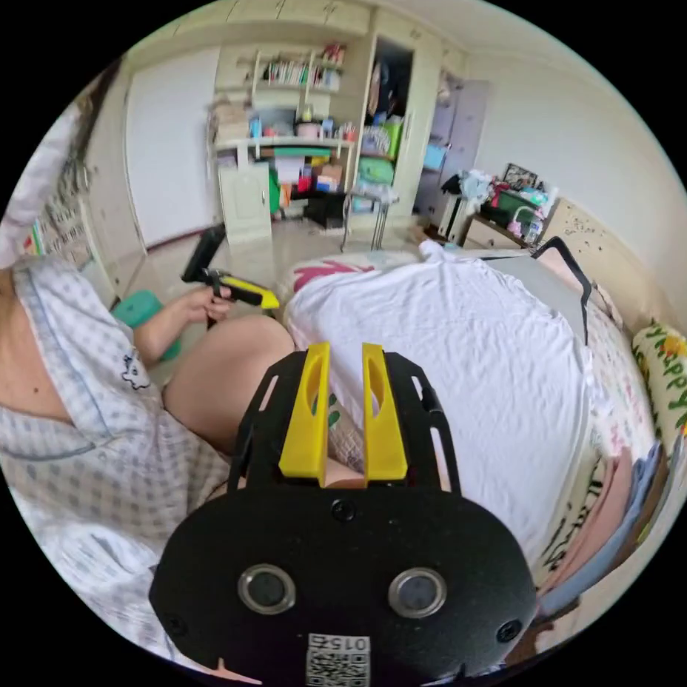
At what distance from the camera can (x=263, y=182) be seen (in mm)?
1456

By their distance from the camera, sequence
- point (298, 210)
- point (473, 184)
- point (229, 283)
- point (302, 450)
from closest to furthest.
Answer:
1. point (302, 450)
2. point (229, 283)
3. point (473, 184)
4. point (298, 210)

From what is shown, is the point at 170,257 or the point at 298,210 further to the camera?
the point at 298,210

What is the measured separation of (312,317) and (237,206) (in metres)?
1.864

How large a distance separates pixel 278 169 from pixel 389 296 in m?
2.192

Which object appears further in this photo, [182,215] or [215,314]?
[182,215]

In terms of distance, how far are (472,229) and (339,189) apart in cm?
140.1

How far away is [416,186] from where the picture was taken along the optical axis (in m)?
2.087

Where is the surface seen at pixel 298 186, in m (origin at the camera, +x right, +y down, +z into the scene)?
(-0.490, -1.702, 1.884)

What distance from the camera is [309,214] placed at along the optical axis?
213.4cm

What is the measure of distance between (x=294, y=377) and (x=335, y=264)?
1.267ft

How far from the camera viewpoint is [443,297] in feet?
1.289

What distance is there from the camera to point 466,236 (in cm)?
174.4

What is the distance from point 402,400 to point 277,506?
60 mm

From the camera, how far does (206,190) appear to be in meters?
1.593

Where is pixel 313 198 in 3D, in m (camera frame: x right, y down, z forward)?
(-0.335, -1.592, 1.991)

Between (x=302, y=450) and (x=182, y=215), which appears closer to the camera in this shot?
(x=302, y=450)

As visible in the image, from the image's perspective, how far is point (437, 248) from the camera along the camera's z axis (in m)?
0.583

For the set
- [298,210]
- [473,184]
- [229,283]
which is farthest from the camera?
[298,210]

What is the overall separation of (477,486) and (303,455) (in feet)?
0.830

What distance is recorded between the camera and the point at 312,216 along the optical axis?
2.100m

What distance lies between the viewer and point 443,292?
409 millimetres

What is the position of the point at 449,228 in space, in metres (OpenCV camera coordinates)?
(1.165, -1.282, 1.949)
